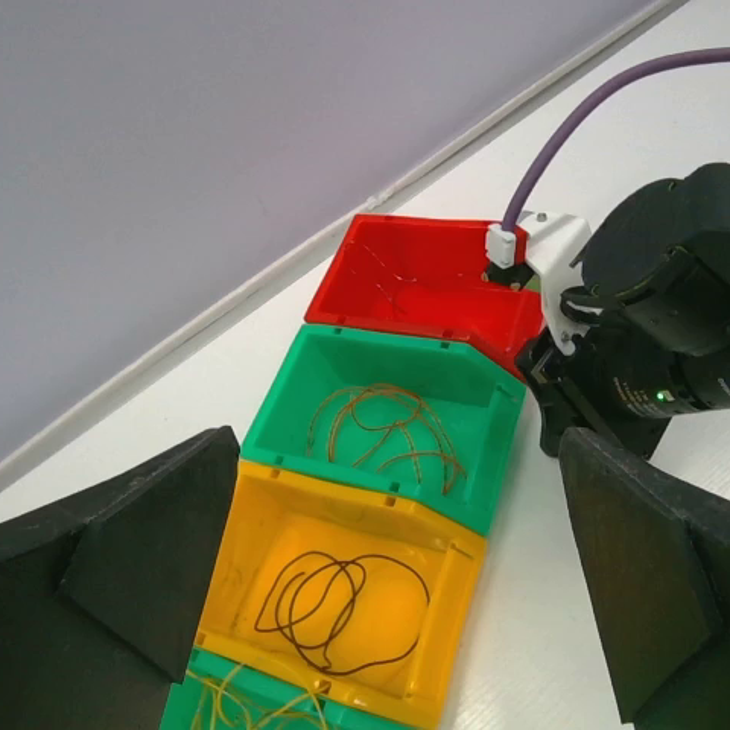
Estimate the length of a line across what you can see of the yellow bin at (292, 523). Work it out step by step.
Actual size ~ 11.7 cm
Opposite edges: (313, 689), (367, 490)
Size in pixels = sqrt((367 - 313)**2 + (689 - 490)**2) = 206 px
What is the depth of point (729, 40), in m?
0.657
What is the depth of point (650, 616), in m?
0.093
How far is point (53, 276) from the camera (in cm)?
51.0
